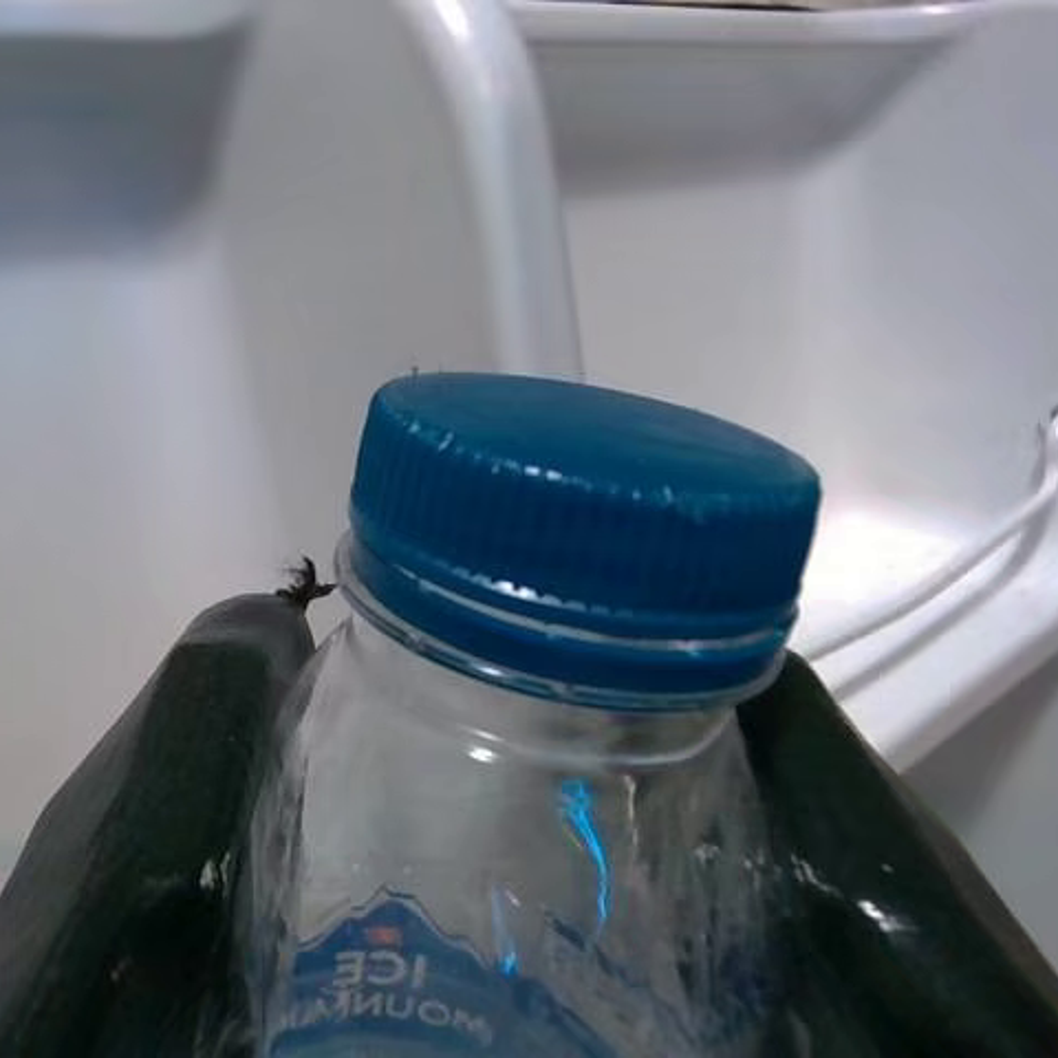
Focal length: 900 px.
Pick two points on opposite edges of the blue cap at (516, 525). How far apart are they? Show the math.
True size ≈ 3.3 cm
Edge pixels: (353, 486), (796, 593)
Size in pixels = √((796 − 353)² + (593 − 486)²) = 456 px
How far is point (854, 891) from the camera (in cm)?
6.0
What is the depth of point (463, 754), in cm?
6.4
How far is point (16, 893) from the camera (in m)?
0.063
